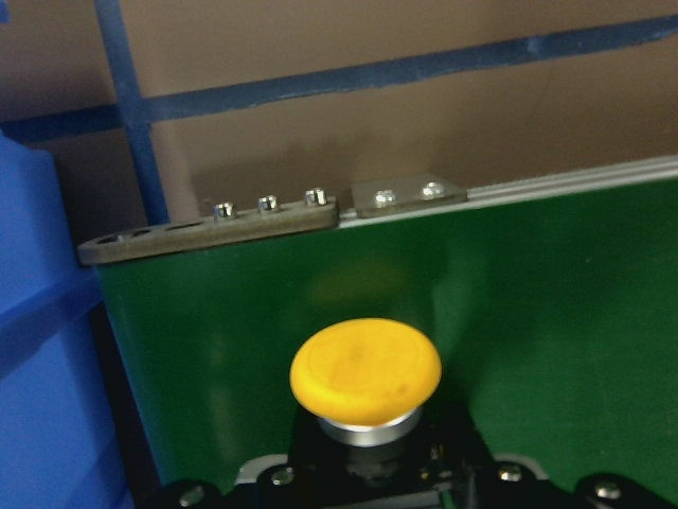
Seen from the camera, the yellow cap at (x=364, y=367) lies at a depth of 13.8 cm.
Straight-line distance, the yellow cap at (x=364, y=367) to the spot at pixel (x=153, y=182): 13.1 cm.
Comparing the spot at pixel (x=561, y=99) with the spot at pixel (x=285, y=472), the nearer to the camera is the spot at pixel (x=285, y=472).
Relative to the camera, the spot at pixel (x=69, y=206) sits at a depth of 21.5 cm.
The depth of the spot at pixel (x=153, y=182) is 21.2 cm.
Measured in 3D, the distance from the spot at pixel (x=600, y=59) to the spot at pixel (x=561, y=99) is 2.0 cm.
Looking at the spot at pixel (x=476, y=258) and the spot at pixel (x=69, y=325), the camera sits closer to the spot at pixel (x=476, y=258).
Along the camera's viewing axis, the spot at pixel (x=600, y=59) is 19.7 cm out.
